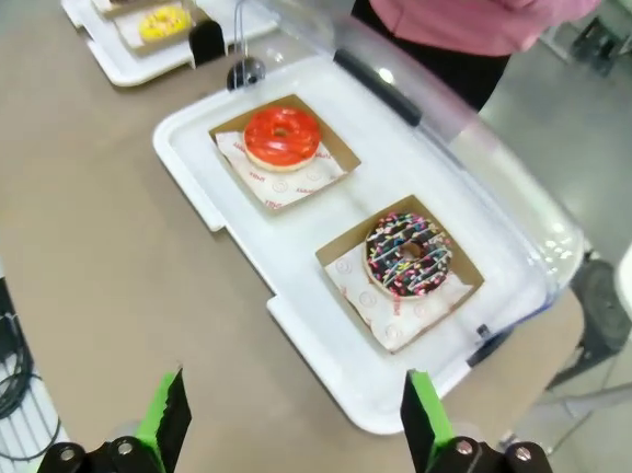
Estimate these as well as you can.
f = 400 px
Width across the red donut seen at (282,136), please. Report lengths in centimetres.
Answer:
To grasp the red donut seen at (282,136), the gripper must open about 9.1 cm.
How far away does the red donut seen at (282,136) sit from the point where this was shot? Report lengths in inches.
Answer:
The red donut seen at (282,136) has a depth from the camera of 18.2 in.
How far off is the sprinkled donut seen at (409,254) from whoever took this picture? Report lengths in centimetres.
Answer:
The depth of the sprinkled donut seen at (409,254) is 40.9 cm.
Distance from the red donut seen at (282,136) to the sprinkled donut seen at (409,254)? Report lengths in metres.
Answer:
Going straight from the sprinkled donut seen at (409,254) to the red donut seen at (282,136) covers 0.207 m.
